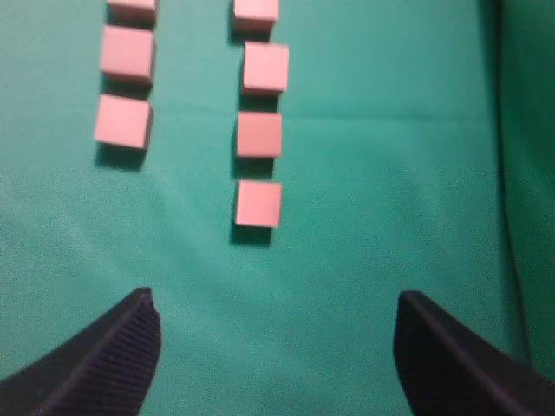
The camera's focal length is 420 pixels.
How far back from the lens is the brighter pink cube seen at <258, 129>?
[1] 6.3 in
[2] 11.0 in
2

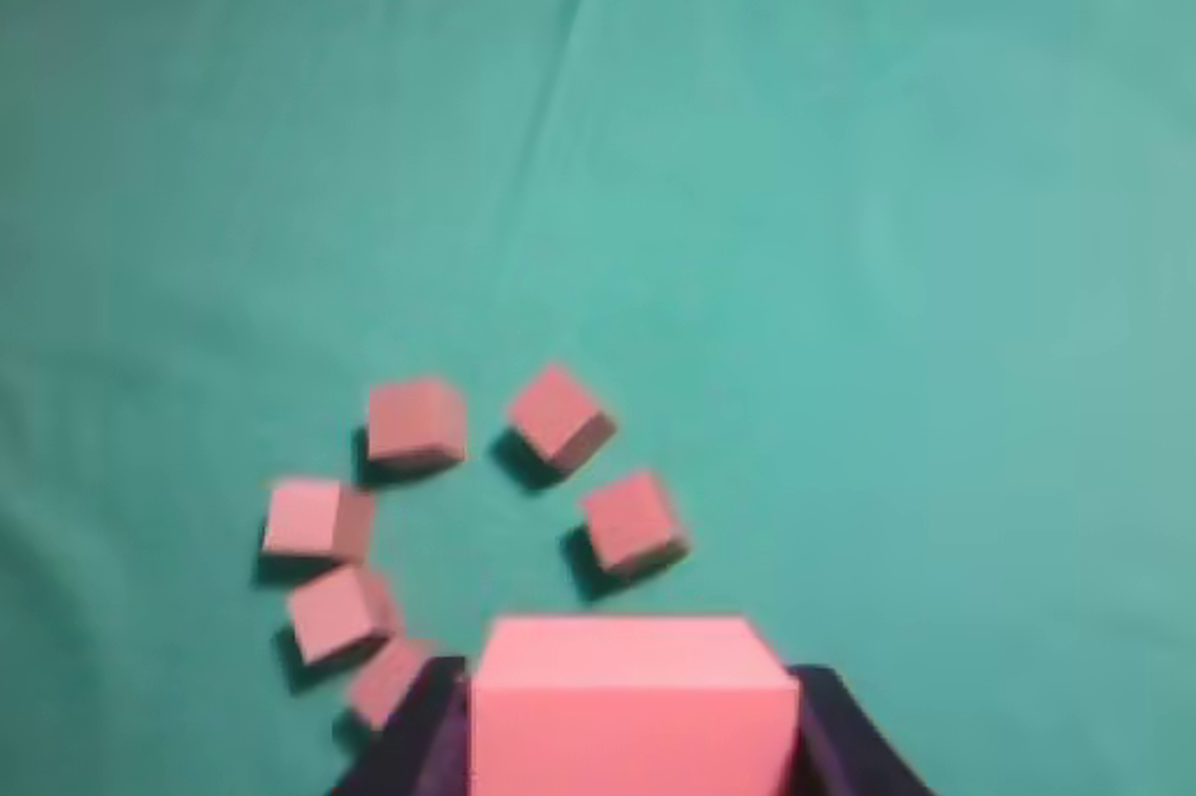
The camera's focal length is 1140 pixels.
How far back from the lens is the brighter pink cube seen at <342, 609>?
[1] 6.0 in
[2] 30.1 in
[3] 17.6 in
[4] 10.3 in
3

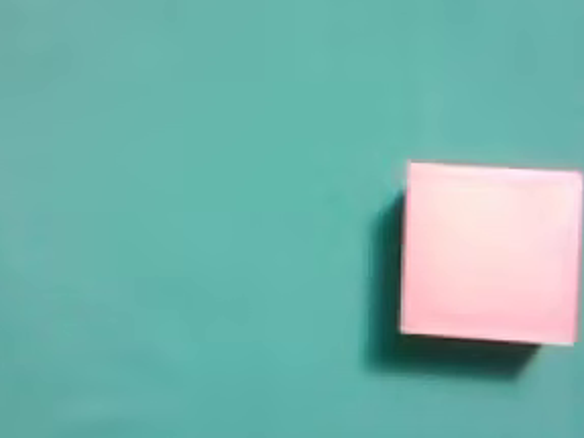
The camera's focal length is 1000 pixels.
How far back from the lens is the pink cube seen at <491, 233>?
[1] 6.7 in
[2] 2.0 in
[3] 3.7 in
1

